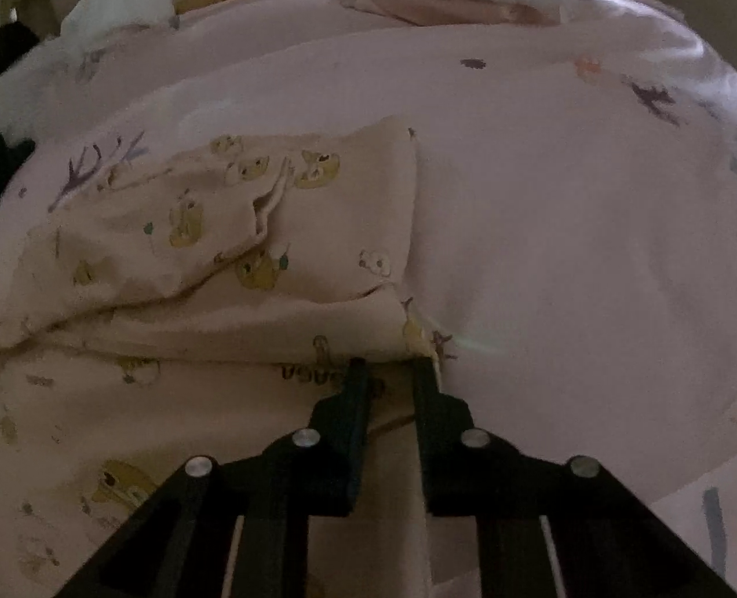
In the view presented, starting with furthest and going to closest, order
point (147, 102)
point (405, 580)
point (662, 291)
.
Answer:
point (147, 102) > point (662, 291) > point (405, 580)

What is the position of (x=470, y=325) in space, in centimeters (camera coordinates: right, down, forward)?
(3.5, 0.9, 11.8)

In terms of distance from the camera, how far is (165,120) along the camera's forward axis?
0.276 metres

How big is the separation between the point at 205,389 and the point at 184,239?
0.077 meters

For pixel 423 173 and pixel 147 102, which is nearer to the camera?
pixel 423 173

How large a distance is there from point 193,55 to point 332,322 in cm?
47.6

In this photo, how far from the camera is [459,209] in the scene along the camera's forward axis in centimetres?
14.8

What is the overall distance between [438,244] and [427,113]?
0.119 m

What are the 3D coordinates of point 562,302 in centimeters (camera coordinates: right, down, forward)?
(7.1, 0.2, 11.6)

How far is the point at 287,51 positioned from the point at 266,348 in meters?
0.333

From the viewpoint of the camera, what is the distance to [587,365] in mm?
102

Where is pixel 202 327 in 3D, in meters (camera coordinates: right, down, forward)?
(-0.060, 0.011, 0.118)

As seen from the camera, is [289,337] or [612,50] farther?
[612,50]

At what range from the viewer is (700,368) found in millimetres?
89

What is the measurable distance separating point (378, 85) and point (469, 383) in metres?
0.233

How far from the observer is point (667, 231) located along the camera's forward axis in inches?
4.99

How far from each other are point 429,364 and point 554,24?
393mm

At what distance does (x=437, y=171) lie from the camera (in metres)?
0.165

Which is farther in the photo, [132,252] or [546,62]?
[546,62]

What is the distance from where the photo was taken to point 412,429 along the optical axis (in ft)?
0.307

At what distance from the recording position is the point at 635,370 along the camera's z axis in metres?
0.097

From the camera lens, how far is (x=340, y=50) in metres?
0.279

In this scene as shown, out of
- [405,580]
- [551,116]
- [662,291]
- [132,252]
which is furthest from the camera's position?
[551,116]
